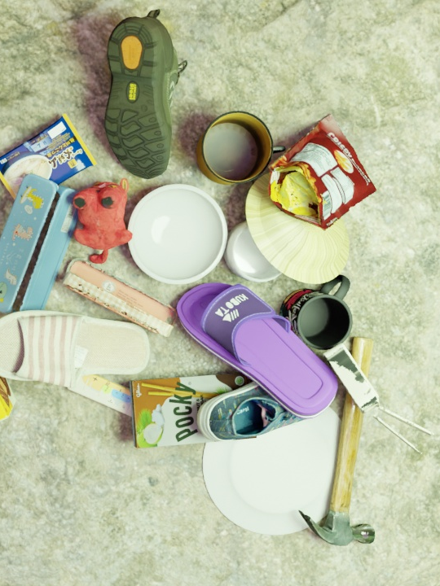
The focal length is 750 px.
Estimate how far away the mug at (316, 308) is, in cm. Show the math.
Edges: (279, 311), (349, 286)
Actual size ≈ 11.2 cm
Size in pixels = √((349 - 279)² + (311 - 286)²) = 74 px
Depth = focal length · actual size / size in pixels = 750 · 11.2 / 74 = 113.5 cm
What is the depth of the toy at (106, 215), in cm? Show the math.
Edges: (102, 182), (102, 263)
Actual size ≈ 12.2 cm
Size in pixels = 263 - 182 = 81 px
Depth = focal length · actual size / size in pixels = 750 · 12.2 / 81 = 113.0 cm
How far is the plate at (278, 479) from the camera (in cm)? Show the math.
Edges: (201, 465), (335, 465)
Actual size ≈ 21.2 cm
Size in pixels = 335 - 201 = 134 px
Depth = focal length · actual size / size in pixels = 750 · 21.2 / 134 = 118.7 cm
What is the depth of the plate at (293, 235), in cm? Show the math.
Edges: (245, 203), (346, 264)
Actual size ≈ 17.2 cm
Size in pixels = √((346 - 245)² + (264 - 203)²) = 118 px
Depth = focal length · actual size / size in pixels = 750 · 17.2 / 118 = 109.3 cm
